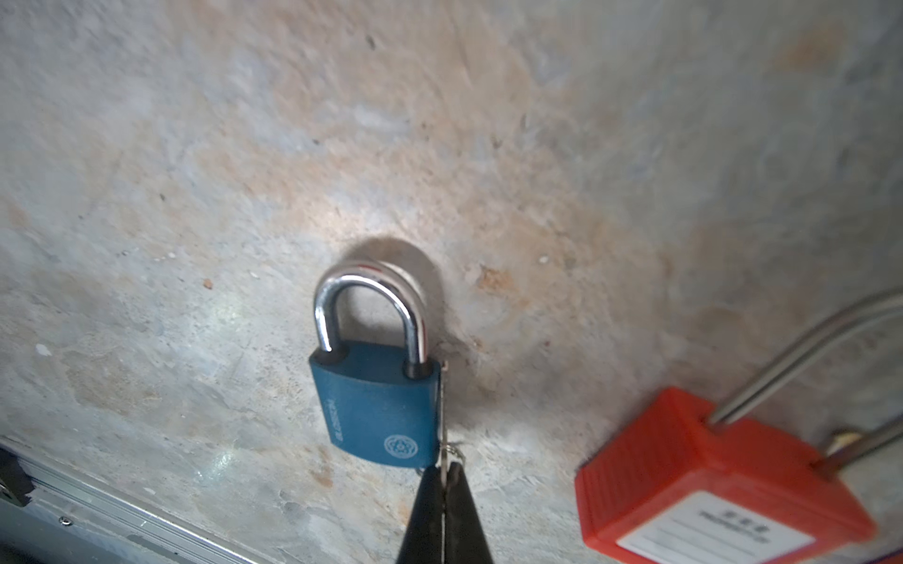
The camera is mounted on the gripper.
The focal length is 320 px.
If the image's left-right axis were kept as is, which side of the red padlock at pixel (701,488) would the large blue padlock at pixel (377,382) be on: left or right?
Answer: Left.
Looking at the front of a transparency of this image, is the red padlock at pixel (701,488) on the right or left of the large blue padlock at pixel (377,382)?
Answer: Right.
